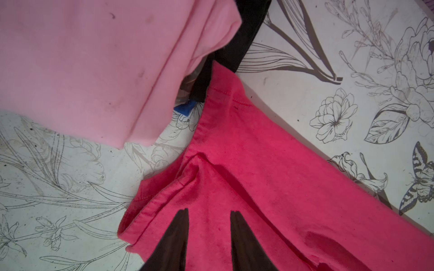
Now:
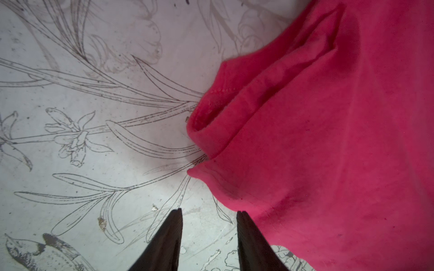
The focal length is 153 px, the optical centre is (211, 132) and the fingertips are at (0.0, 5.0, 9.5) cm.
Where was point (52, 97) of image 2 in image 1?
[40, 211]
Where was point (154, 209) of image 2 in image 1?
out of view
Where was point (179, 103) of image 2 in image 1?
[118, 204]
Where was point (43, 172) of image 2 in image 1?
[33, 256]
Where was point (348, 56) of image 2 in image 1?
[201, 185]
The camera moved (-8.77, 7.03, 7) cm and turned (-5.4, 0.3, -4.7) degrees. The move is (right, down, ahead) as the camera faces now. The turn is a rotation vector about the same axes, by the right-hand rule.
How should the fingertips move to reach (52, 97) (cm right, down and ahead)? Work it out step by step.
Match in image 1: (40, 211)
Lens distortion: small, but non-square pixels can throw off triangulation
Estimated depth: about 9.9 cm
Right of the camera = (x - centre x) * depth / focal length = (52 - 211) * 9.9 / 153 = -10.3 cm
Down from the camera = (y - centre y) * depth / focal length = (97 - 132) * 9.9 / 153 = -2.3 cm
From the fingertips = (right, down, depth) - fingertips = (-10.3, -2.3, 9.9) - (0.0, 5.0, 9.5) = (-10.3, -7.3, 0.4) cm
Between the fingers? no
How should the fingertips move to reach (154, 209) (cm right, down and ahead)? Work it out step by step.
Match in image 1: out of view, so can't triangulate
Estimated depth: about 12.0 cm
Right of the camera: about -4.5 cm
Down from the camera: about 5.7 cm
From the fingertips = (right, down, depth) - fingertips = (-4.5, 5.7, 12.0) - (0.0, 5.0, 9.5) = (-4.5, 0.7, 2.5) cm
Between the fingers? no
